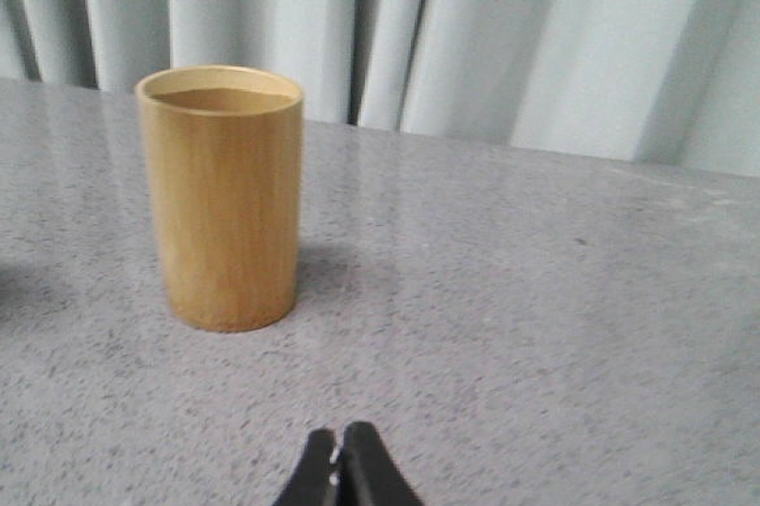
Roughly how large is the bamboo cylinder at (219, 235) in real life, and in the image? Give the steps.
Physical size ≈ 14.3 cm
Endpoints: (219, 66), (219, 330)
Size in the image = 330 - 66 = 264 px
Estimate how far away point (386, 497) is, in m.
0.087
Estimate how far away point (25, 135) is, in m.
0.577
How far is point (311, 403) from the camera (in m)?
0.323
